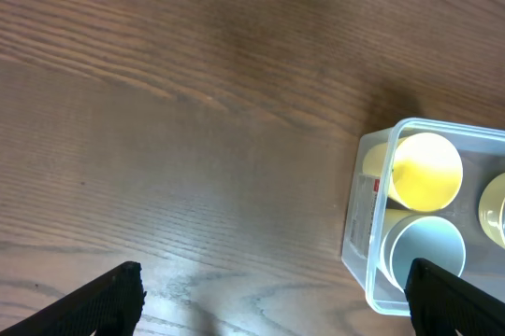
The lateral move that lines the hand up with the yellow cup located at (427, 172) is 17 centimetres to the right.
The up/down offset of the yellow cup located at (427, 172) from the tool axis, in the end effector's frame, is 7 centimetres down.
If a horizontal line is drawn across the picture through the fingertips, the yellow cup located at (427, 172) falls above it.
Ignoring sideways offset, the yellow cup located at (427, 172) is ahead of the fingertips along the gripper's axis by 21 centimetres.
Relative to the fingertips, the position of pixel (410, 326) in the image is lower.
